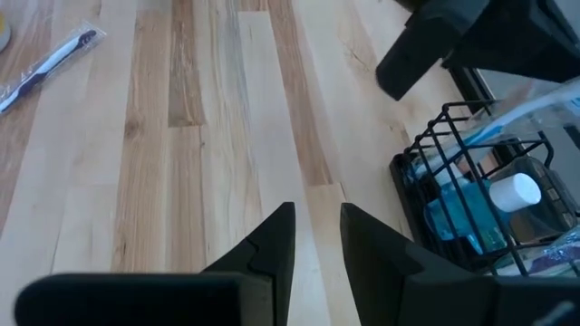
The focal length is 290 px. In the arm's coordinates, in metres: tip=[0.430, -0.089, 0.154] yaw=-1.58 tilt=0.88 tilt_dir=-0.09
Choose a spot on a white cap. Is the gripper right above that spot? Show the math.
White cap: pixel (514, 191)
Where the gripper would land: (283, 279)
Gap right in the image ≈ 0.150 m
Gap up in the image ≈ 0.045 m
Image right, in the arm's axes = (cos(yaw), sin(yaw)) = (cos(-1.58), sin(-1.58)) = (-0.009, -1.000)
Image up, in the arm's axes = (-sin(yaw), cos(yaw)) = (1.000, -0.009)
Move = gap right × image right + gap up × image up = 0.150 × (-0.009, -1.000) + 0.045 × (1.000, -0.009) = (0.044, -0.150) m
Goal = tip + move = (0.430, -0.089) + (0.044, -0.150) = (0.474, -0.239) m
Length of the move = √(0.044² + (-0.150)²) = 0.156 m
Lined up (within 0.02 m)? 0.156 ≥ 0.02, so no
